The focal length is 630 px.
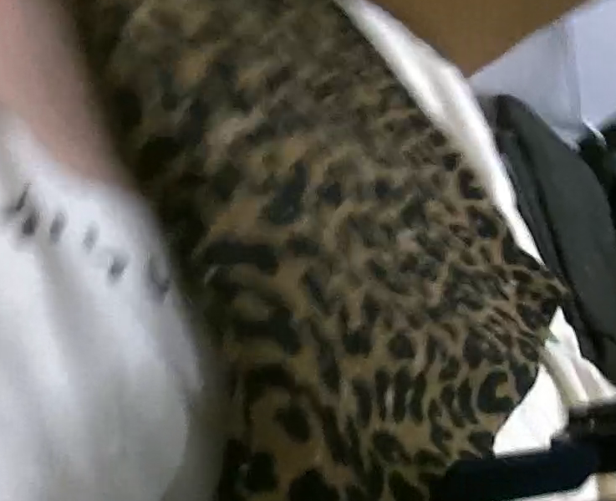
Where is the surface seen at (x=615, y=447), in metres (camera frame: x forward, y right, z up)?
(0.261, 0.150, -0.085)

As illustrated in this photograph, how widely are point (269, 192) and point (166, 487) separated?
0.372 ft

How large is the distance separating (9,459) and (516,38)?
57.3 centimetres

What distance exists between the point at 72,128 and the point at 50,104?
0.039 ft

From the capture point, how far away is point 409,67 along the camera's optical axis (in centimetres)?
49.5

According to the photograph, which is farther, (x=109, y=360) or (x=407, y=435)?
(x=407, y=435)

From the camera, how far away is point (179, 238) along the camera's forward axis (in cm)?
19.9

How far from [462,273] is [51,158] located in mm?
243

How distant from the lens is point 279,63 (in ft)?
0.95

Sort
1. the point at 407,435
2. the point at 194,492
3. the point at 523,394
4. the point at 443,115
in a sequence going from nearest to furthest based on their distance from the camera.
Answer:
the point at 194,492
the point at 407,435
the point at 523,394
the point at 443,115

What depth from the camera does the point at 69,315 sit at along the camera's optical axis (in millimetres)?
158

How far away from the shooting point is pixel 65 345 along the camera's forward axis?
6.01 inches

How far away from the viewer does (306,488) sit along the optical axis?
0.16 metres

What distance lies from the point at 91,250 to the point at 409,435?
136 millimetres

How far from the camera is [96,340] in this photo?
0.524ft

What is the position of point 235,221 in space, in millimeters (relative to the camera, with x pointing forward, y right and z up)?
(198, -23, 9)

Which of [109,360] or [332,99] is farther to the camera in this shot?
[332,99]

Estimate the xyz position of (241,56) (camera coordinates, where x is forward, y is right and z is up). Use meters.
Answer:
(0.250, -0.025, 0.081)

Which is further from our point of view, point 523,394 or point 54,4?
point 523,394

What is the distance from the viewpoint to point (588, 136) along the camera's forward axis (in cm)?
70.8

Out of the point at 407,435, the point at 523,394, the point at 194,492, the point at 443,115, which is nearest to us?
the point at 194,492

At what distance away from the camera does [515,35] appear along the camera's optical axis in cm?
55.6

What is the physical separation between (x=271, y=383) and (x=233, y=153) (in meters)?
0.09
